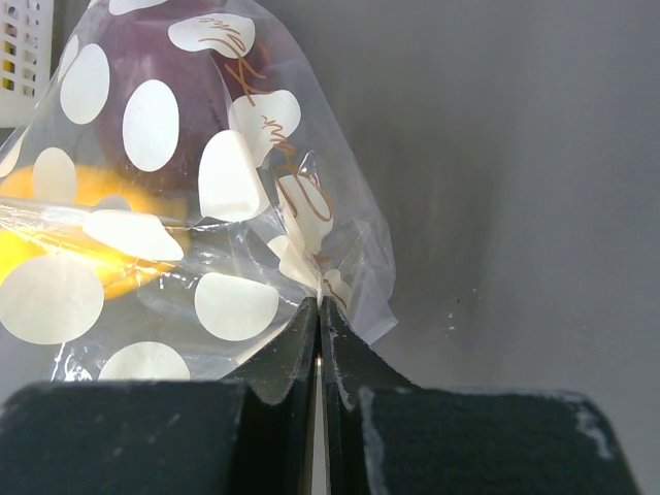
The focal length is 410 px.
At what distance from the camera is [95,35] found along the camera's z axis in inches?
5.97

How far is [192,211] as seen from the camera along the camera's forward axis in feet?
0.469

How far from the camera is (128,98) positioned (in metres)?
0.143

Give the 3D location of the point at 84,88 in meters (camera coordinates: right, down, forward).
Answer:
(-0.092, -0.061, 0.150)

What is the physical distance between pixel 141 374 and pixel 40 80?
22.7 cm

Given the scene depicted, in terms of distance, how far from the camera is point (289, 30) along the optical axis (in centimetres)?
20.0

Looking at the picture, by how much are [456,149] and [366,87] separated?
0.051 metres

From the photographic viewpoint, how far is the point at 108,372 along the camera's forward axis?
149 mm

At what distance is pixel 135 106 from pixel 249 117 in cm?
4.0

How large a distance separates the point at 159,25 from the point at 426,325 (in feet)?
0.518

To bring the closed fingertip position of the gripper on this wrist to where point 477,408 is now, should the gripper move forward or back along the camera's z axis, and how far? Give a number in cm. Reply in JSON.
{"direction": "back", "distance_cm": 11.6}

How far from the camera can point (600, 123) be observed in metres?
0.149

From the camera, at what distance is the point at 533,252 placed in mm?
159

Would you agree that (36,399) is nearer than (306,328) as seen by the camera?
Yes

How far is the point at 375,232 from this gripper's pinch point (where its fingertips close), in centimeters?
4.8

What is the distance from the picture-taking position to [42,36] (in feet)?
0.848

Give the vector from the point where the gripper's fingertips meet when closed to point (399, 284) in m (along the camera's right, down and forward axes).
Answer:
(0.035, -0.005, 0.033)

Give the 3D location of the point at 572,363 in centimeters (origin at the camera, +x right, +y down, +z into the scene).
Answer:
(9.4, 4.3, 15.4)

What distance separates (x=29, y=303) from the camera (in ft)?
0.488

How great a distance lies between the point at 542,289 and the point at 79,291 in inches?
6.98

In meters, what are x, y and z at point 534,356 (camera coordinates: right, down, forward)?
(0.082, 0.042, 0.160)

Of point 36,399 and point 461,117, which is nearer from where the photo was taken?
point 36,399

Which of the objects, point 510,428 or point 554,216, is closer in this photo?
point 510,428

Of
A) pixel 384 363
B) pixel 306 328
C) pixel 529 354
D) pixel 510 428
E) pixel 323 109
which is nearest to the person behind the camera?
pixel 510 428

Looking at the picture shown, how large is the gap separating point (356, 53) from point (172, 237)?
4.67 inches

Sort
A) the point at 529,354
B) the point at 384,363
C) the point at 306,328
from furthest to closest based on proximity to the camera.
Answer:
the point at 529,354, the point at 306,328, the point at 384,363

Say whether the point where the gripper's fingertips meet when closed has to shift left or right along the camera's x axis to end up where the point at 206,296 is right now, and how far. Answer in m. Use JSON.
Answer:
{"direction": "left", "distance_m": 0.041}
